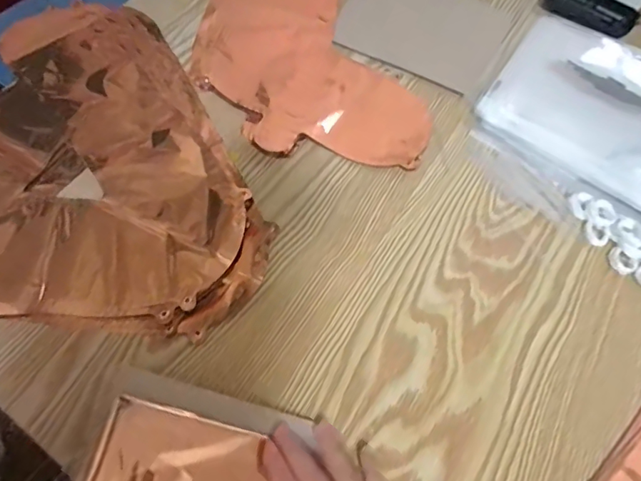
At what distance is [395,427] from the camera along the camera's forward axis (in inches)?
15.30

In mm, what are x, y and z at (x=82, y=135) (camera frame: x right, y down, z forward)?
(-237, -104, 438)

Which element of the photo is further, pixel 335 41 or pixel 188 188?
pixel 335 41

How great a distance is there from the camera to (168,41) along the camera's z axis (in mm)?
513

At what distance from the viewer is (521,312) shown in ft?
1.48

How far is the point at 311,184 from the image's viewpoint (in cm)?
46.8

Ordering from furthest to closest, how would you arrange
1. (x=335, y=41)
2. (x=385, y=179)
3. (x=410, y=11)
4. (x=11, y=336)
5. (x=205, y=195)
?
(x=410, y=11)
(x=335, y=41)
(x=385, y=179)
(x=205, y=195)
(x=11, y=336)

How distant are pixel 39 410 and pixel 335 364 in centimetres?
22.8

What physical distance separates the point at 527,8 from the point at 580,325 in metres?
0.43

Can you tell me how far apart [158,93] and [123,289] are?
8.55 inches

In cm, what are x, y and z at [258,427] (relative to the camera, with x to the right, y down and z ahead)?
(-4.8, 13.3, 35.4)

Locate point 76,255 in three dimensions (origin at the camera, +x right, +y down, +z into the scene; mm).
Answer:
(-211, 13, 389)

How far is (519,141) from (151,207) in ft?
1.28

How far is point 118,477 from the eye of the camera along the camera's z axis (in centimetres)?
31.0

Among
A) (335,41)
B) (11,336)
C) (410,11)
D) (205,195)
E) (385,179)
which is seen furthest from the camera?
(410,11)

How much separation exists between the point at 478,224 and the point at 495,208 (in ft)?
0.09

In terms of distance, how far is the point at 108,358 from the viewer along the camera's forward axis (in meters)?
0.36

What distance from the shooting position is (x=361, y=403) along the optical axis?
15.41 inches

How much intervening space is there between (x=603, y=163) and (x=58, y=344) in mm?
556

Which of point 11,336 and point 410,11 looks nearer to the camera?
point 11,336

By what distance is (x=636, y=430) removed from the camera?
0.42 m

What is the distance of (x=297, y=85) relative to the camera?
1.677 ft

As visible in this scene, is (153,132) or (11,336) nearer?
(11,336)
